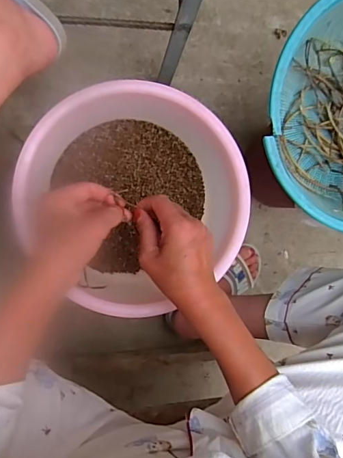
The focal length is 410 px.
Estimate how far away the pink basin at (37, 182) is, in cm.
53.8
